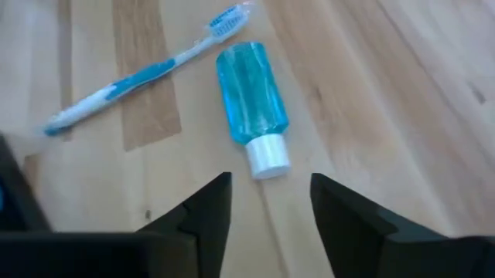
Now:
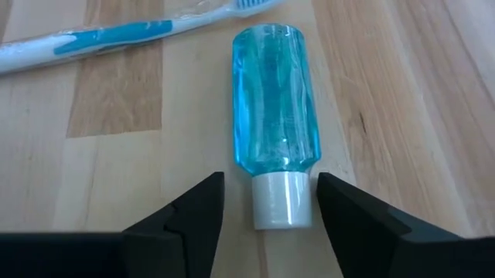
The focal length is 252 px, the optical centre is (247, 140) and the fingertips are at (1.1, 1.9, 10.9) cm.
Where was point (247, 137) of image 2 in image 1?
[237, 121]
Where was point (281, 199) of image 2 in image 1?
[264, 152]
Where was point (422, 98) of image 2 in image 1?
[363, 68]
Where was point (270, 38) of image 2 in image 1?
[239, 53]
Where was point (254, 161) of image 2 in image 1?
[244, 135]
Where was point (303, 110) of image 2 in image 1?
[272, 94]
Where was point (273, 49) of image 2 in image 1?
[243, 60]
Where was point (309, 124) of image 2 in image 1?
[278, 103]
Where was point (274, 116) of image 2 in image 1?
[251, 103]
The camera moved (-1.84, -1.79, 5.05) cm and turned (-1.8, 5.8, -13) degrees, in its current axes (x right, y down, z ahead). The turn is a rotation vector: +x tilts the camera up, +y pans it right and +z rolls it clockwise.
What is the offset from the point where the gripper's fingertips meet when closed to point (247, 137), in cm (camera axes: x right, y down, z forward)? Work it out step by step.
In image 1: (237, 121)
Lens distortion: small
With the camera's turn undone = (237, 121) rotated by (1.8, -5.8, 13) degrees = (217, 108)
Disparity in x = 217 - 247 = -30 px
Pixels from centre = 217 - 247 = -30 px
Depth = (focal length * move right - pixels from centre * move ahead) / disparity = (252 * (-1.84) - (-30) * 5.05) / (-30) = (-463.68 - (-151.5)) / (-30) = -312.18 / (-30) = 10.4 cm
Right of the camera = (x - centre x) * depth / focal length = (247 - 247) * 10.4 / 252 = 0.0 cm
Down from the camera = (y - centre y) * depth / focal length = (137 - 140) * 10.4 / 252 = -0.1 cm
From the fingertips = (right, down, depth) - fingertips = (0.0, -0.1, 10.4) - (1.1, 1.9, 10.9) = (-1.1, -2.0, -0.5) cm
Between the fingers? no
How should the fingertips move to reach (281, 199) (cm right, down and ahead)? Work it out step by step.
In image 1: (264, 152)
Lens distortion: small
With the camera's turn undone = (264, 152) rotated by (1.8, -5.8, 13) degrees = (236, 145)
Disparity in y = 145 - 199 = -54 px
Pixels from centre = 145 - 140 = 5 px
Depth = (focal length * move down - pixels from centre * move ahead) / disparity = (252 * (-1.79) - 5 * 5.05) / (-54) = (-451.08 - 25.25) / (-54) = -476.33 / (-54) = 8.8 cm
Right of the camera = (x - centre x) * depth / focal length = (281 - 247) * 8.8 / 252 = 1.2 cm
Down from the camera = (y - centre y) * depth / focal length = (199 - 140) * 8.8 / 252 = 2.1 cm
From the fingertips = (right, down, depth) - fingertips = (1.2, 2.1, 8.8) - (1.1, 1.9, 10.9) = (0.1, 0.2, -2.1) cm
Between the fingers? yes
